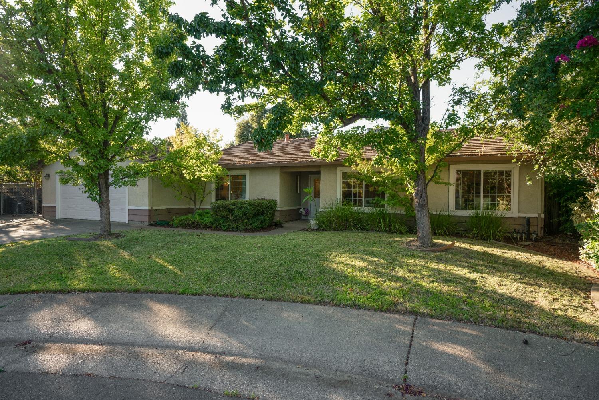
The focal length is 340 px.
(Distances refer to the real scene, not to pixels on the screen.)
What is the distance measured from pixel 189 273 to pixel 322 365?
13.3 feet

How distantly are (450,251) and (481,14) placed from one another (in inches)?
215

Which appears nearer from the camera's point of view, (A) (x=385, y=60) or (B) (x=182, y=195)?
(A) (x=385, y=60)

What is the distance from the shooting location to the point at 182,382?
10.8 ft

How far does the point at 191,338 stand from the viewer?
4094 mm

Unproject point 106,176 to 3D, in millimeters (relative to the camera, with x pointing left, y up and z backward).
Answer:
(6122, 753, -10844)

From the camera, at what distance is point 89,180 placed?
9.95 m

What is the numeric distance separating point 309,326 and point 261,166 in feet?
37.1

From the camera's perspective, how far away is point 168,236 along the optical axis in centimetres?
1098

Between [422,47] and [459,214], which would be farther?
[459,214]

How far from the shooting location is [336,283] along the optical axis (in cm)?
605

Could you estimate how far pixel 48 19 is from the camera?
873cm

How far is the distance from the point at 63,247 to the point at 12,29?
18.5 ft

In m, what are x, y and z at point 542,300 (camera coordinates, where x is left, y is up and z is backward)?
(-3.78, -1.55, -5.31)

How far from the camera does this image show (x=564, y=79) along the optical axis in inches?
266

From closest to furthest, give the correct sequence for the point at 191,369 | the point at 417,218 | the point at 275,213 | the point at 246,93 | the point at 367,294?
the point at 191,369 < the point at 367,294 < the point at 246,93 < the point at 417,218 < the point at 275,213

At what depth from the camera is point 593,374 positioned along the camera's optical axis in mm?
3279

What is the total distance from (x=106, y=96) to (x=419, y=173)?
890 centimetres

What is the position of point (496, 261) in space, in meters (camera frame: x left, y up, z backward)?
(-4.47, -1.38, -7.78)

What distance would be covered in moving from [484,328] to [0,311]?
679 cm

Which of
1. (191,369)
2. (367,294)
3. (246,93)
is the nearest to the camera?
(191,369)

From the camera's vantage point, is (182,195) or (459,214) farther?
(182,195)

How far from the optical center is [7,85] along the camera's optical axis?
27.5ft
